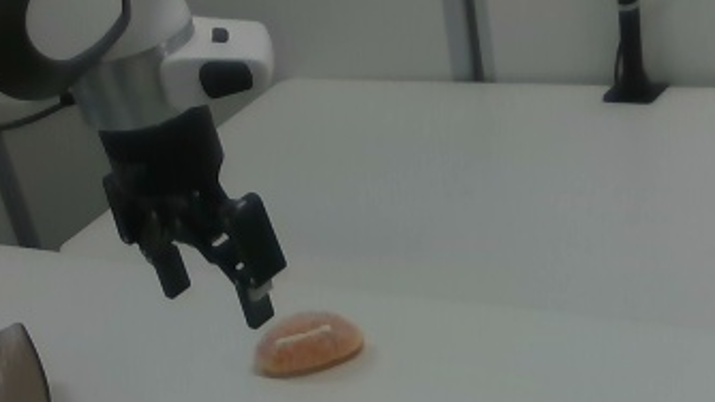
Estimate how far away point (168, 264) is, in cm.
96.3
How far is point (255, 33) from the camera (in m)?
0.833
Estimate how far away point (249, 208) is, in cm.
85.5
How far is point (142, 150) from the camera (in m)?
0.835
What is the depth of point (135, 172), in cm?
84.6
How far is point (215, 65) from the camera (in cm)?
80.8
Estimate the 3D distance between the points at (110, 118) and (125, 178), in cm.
5.1
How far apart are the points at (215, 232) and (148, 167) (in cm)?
6.8
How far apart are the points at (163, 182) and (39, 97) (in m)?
0.130
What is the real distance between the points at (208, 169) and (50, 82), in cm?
15.5
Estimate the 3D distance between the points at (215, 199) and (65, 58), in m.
0.177
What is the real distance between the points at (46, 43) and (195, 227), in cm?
20.1
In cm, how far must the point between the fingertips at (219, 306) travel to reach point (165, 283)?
4.7
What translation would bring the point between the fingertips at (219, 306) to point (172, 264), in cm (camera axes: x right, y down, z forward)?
-3.6, -3.2, 1.3
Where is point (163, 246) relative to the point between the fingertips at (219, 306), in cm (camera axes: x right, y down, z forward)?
-4.1, -4.4, 0.4
